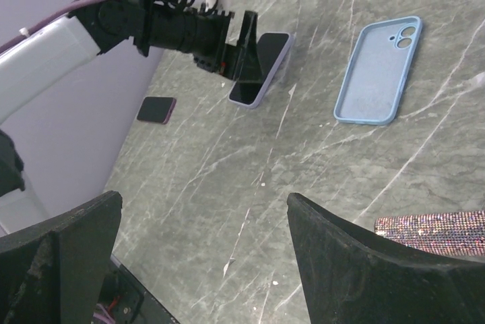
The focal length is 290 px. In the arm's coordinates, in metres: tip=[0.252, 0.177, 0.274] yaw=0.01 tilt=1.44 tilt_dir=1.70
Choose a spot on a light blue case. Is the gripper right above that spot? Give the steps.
Light blue case: pixel (380, 61)
Going straight down, the gripper lands at: (369, 266)
Offset right in the picture ≈ 0.081 m
Offset up in the picture ≈ 0.254 m
Picture right, in the arm's axes = (cos(yaw), sin(yaw)) = (cos(0.01), sin(0.01)) = (1.000, 0.010)
Picture up, in the arm's axes = (-sin(yaw), cos(yaw)) = (-0.010, 1.000)
Move = offset right * picture right + offset up * picture up = 0.081 * (1.000, 0.010) + 0.254 * (-0.010, 1.000) = (0.078, 0.255) m
New position = tip + move = (0.252, 0.177) + (0.078, 0.255) = (0.330, 0.432) m
Distance to move = sqrt(0.078^2 + 0.255^2) = 0.267 m
Lined up (within 0.02 m)? 0.267 >= 0.02, so no
